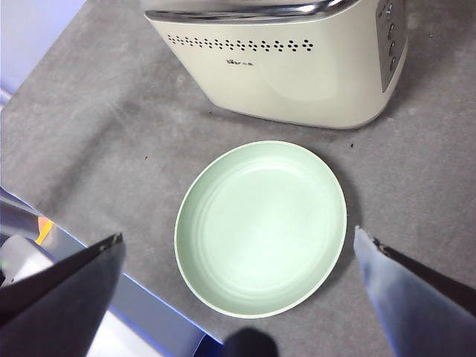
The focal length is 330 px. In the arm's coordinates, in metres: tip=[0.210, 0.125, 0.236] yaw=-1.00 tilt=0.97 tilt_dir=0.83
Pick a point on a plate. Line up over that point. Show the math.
Plate: pixel (260, 227)
Going straight down, the gripper lands at: (328, 325)
Offset right in the picture ≈ -0.063 m
Offset up in the picture ≈ 0.104 m
Picture right, in the arm's axes = (cos(yaw), sin(yaw)) = (cos(-1.00), sin(-1.00)) = (0.540, -0.841)
Picture up, in the arm's axes = (-sin(yaw), cos(yaw)) = (0.841, 0.540)
Move = offset right × picture right + offset up × picture up = -0.063 × (0.540, -0.841) + 0.104 × (0.841, 0.540) = (0.053, 0.109) m
Goal = tip + move = (0.210, 0.125) + (0.053, 0.109) = (0.263, 0.234) m
Length of the move = √(0.053² + 0.109²) = 0.121 m
Lined up to begin with (within 0.02 m)? 0.121 ≥ 0.02, so no
